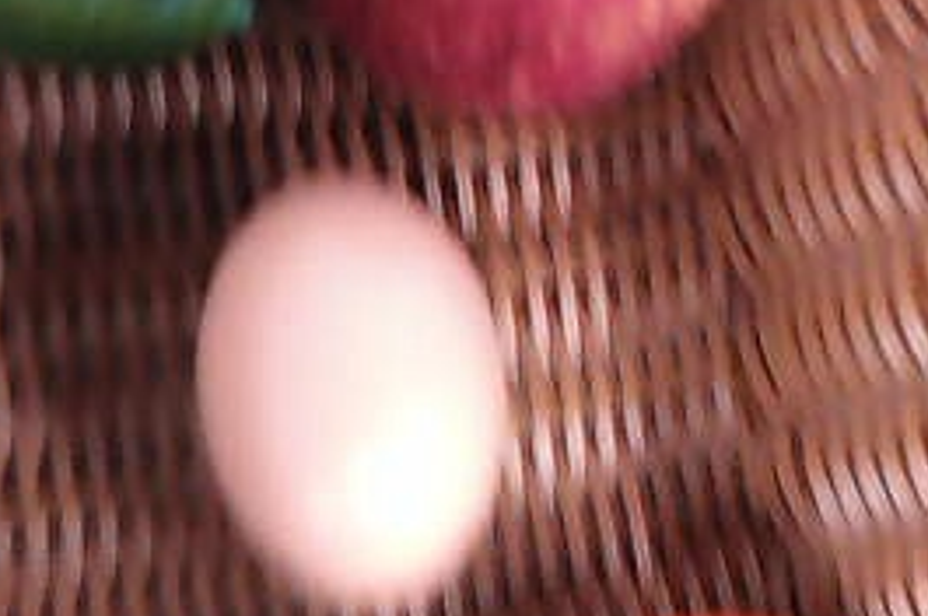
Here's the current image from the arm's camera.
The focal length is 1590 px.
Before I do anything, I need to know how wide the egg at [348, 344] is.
4.3 centimeters
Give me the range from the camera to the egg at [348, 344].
21.5 centimeters
